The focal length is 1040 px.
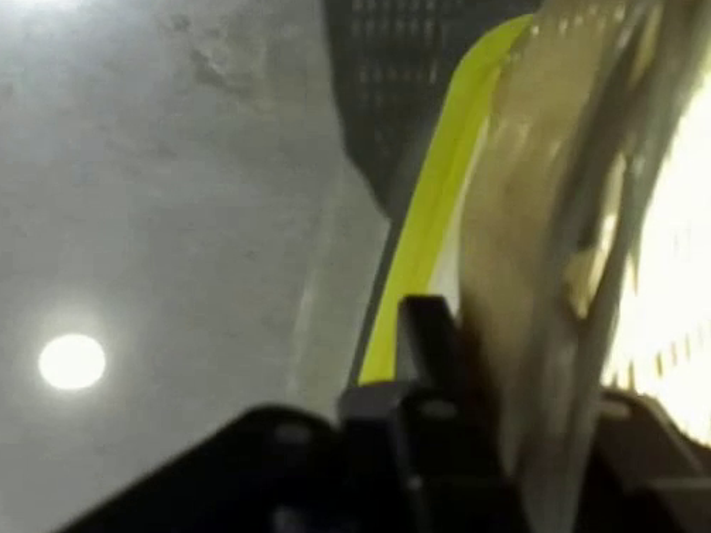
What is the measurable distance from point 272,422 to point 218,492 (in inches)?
0.55

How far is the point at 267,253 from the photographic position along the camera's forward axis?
1.204 ft

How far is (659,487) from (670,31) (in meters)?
0.049

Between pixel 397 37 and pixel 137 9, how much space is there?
0.083 metres

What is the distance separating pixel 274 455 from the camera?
11.5 centimetres

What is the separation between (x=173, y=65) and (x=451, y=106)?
0.090 meters

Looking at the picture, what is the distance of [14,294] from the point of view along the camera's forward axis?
0.353 metres

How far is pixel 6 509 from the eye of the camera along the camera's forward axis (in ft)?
1.314

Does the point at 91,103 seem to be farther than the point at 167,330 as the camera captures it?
No

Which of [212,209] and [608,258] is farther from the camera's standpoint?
[212,209]

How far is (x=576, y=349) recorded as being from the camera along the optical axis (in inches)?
4.71

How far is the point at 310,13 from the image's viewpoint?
327 mm

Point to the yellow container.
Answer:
(433,205)

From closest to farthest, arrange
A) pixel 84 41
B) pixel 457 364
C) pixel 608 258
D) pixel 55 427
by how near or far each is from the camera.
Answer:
pixel 608 258 < pixel 457 364 < pixel 84 41 < pixel 55 427

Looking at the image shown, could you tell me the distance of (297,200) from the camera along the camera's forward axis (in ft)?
1.176

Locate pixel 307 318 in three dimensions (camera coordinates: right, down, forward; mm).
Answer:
(-18, 19, 384)

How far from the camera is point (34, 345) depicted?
365 mm

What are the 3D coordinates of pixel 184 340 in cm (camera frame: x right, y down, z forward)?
(-6.3, 2.7, 37.7)
